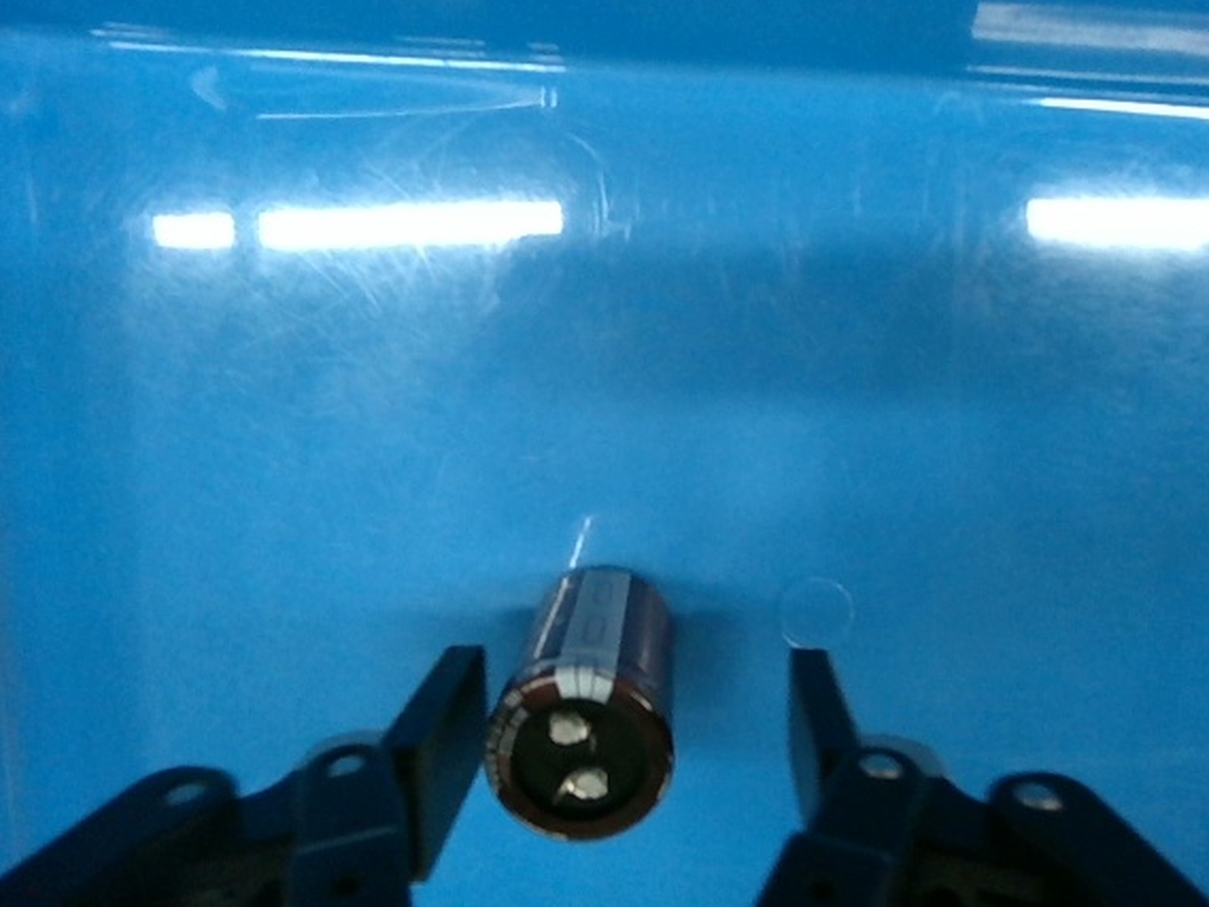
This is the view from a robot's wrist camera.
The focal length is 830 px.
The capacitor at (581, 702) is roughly 2.7 cm across.
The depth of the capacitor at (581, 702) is 12.7 cm.
